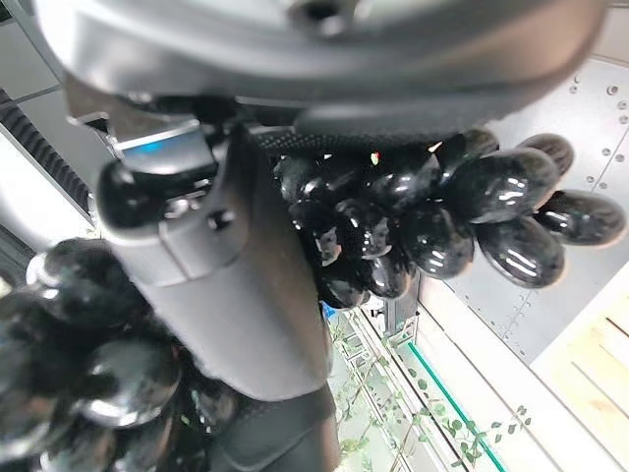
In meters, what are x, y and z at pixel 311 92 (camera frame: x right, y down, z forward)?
(0.000, -0.026, 0.051)

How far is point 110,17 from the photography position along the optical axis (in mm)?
38

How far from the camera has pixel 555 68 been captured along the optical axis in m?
0.050

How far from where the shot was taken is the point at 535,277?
82 millimetres

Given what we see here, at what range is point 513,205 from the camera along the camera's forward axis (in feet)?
0.256

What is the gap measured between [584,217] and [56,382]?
14.9 cm

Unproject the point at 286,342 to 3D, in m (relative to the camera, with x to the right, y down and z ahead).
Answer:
(-0.006, 0.022, 0.068)

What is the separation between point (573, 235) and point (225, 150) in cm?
10.0

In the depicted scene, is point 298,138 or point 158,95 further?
point 298,138

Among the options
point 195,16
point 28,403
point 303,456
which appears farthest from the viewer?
point 303,456

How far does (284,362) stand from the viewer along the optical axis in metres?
0.070

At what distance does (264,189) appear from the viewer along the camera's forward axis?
61 millimetres

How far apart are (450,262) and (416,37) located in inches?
2.36

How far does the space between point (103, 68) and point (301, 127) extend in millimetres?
35

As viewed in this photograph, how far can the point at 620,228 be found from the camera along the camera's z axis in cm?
8.4

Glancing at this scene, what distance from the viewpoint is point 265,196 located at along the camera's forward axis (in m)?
0.061

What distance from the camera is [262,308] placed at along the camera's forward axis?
0.060 meters

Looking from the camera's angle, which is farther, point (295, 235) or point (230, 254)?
point (295, 235)

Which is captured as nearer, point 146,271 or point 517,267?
point 146,271

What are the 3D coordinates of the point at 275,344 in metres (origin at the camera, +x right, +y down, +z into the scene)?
(-0.008, 0.022, 0.066)

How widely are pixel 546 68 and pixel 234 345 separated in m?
0.077

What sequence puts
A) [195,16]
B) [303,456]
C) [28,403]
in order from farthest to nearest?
1. [303,456]
2. [28,403]
3. [195,16]
